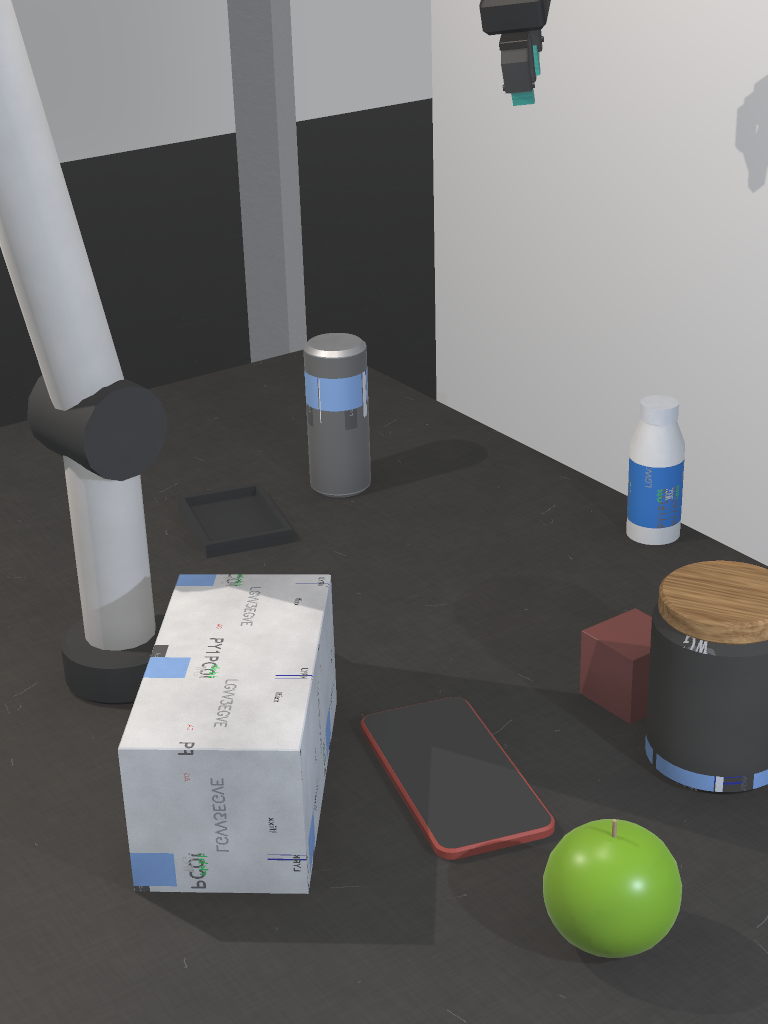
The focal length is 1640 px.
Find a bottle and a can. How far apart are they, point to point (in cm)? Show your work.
Bottle: at (656, 473), depth ≈ 128.9 cm
Can: at (337, 414), depth ≈ 137.5 cm
Gap across the image ≈ 25.9 cm
Depth gap = 137.5 - 128.9 = 8.6 cm
Distance = sqrt(gap across the image^2 + depth gap^2) = sqrt(25.9^2 + 8.6^2) = 27.3 cm
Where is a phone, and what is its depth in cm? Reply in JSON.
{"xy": [456, 778], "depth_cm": 102.1}
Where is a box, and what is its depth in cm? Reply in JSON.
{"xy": [232, 737], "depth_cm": 90.6}
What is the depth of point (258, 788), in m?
0.906
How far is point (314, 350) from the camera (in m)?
1.360
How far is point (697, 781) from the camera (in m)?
1.006
